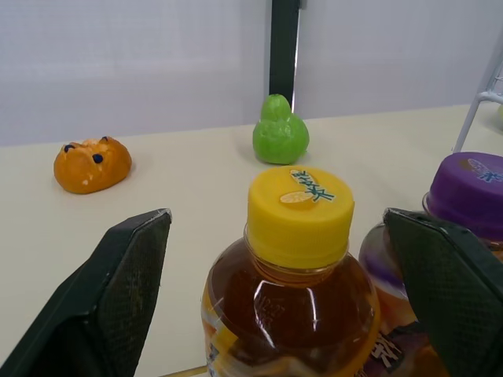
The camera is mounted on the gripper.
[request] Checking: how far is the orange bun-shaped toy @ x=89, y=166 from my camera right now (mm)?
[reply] 341 millimetres from the camera.
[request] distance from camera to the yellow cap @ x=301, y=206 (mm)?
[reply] Roughly 74 millimetres.
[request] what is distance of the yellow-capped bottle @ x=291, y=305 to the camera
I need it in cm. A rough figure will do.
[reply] The yellow-capped bottle @ x=291, y=305 sits about 8 centimetres away.
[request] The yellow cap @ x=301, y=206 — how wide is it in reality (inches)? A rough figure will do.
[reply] About 1 inch, judging by the image.
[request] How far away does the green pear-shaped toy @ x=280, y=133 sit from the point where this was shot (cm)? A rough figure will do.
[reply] 39 centimetres or so.
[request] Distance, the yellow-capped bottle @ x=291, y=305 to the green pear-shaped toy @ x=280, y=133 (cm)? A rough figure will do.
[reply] ~32 centimetres
